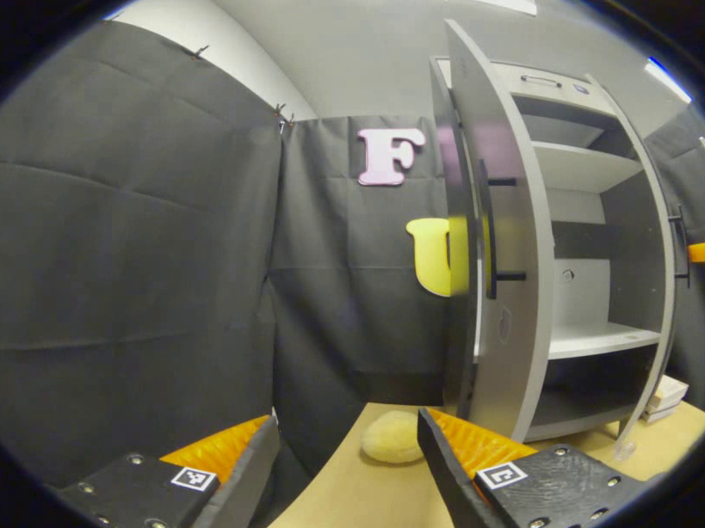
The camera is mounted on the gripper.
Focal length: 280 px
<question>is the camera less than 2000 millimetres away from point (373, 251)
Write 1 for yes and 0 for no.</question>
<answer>1</answer>
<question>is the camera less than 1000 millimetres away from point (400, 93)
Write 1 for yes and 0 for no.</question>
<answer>0</answer>
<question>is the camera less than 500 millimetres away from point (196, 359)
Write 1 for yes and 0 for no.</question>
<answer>0</answer>
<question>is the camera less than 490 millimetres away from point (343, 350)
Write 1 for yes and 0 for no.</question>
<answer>0</answer>
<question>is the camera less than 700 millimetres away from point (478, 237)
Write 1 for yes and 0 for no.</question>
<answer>1</answer>
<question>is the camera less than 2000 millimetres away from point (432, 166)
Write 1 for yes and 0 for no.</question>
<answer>1</answer>
